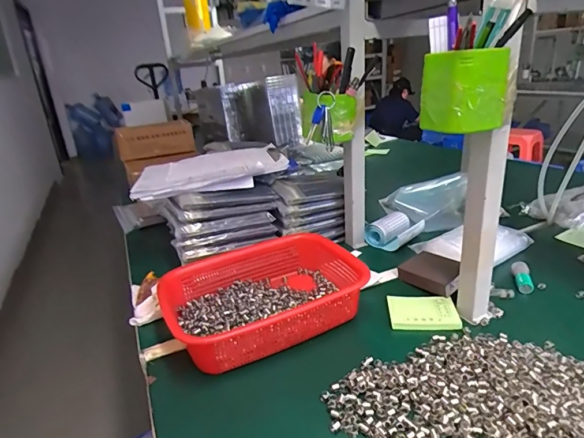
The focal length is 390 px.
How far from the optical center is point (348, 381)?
463 mm

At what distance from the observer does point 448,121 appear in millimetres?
417

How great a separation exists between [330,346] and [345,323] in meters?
0.055

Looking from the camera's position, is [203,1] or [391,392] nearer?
[391,392]

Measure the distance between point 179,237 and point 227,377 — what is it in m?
0.292

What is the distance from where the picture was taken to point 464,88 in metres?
0.404

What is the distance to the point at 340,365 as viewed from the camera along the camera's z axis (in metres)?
0.489

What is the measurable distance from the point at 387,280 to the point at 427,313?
0.116 metres

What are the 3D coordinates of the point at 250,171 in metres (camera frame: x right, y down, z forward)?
(-0.080, -0.092, 0.751)

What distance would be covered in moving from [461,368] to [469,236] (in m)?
0.172

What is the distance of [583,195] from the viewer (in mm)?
882

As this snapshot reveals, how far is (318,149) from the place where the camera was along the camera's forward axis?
1802 millimetres

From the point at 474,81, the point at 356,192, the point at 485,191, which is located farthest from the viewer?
the point at 356,192

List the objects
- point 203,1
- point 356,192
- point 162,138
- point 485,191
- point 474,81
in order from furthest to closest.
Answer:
point 203,1
point 162,138
point 356,192
point 485,191
point 474,81

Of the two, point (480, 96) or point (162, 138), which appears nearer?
point (480, 96)

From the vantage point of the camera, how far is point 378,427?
40.5cm

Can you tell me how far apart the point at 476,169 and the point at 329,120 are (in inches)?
10.18

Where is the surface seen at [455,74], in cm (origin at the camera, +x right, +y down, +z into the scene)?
(16.9, -15.0, 40.1)

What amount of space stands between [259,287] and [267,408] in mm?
235

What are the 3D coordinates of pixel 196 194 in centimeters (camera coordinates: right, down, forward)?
(-17.7, -4.5, 72.0)

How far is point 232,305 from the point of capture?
0.581 meters

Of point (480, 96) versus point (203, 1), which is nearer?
point (480, 96)

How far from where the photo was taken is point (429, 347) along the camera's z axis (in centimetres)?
51.0
